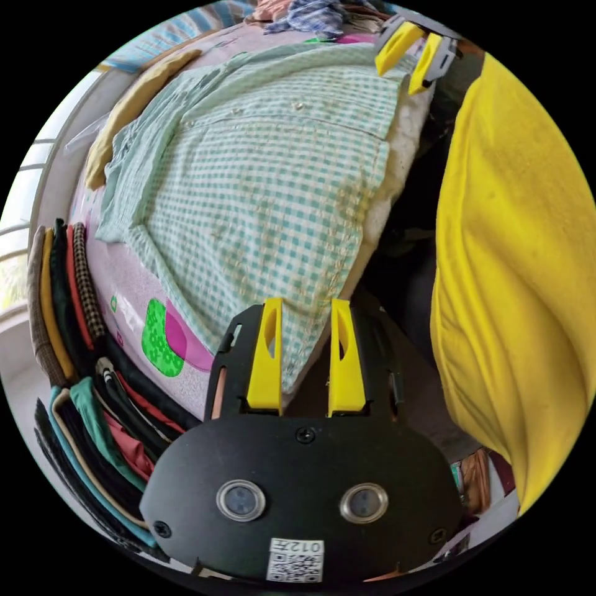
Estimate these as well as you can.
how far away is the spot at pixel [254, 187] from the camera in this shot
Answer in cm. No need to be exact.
About 15 cm
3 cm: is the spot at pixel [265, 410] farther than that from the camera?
Yes
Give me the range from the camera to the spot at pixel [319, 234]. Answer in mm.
About 146 mm
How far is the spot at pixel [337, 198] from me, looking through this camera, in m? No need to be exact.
About 0.14 m
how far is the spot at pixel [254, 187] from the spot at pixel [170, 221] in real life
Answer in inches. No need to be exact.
About 6 in
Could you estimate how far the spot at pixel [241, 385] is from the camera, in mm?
About 67 mm
